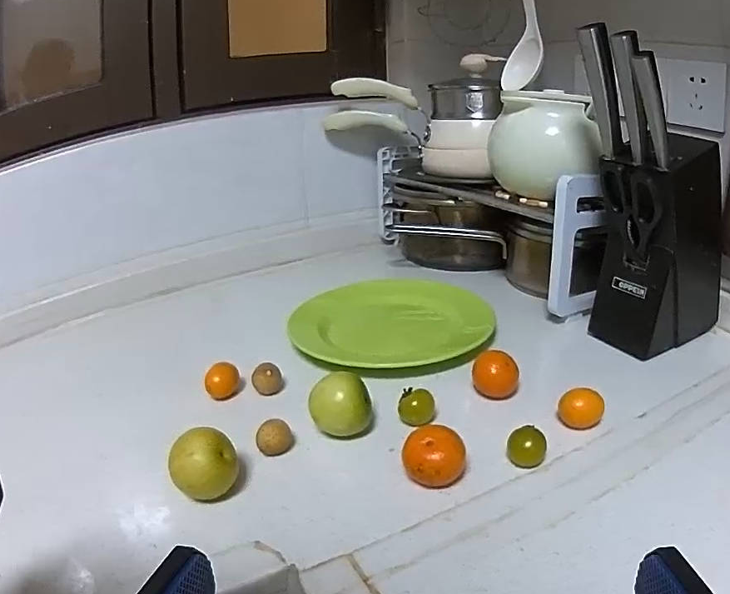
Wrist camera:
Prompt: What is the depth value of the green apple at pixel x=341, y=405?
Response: around 36.7 centimetres

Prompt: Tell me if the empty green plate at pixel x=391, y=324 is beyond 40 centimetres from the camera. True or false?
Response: true

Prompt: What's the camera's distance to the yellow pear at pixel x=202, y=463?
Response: around 31.1 centimetres

